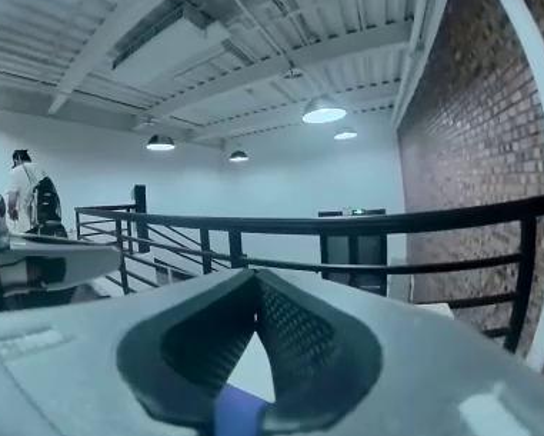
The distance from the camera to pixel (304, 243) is 668.7cm.
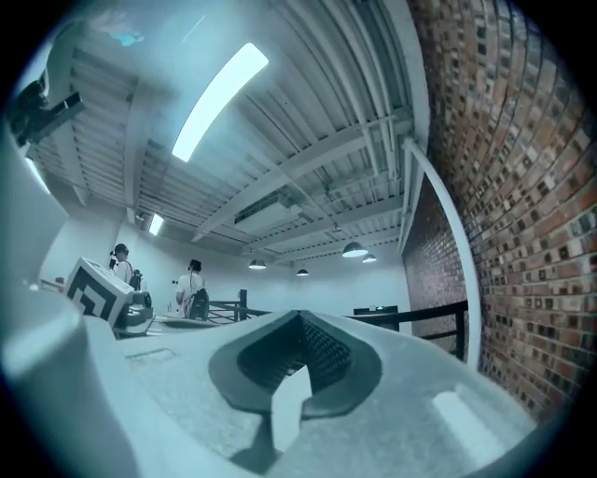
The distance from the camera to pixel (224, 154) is 170.9cm.
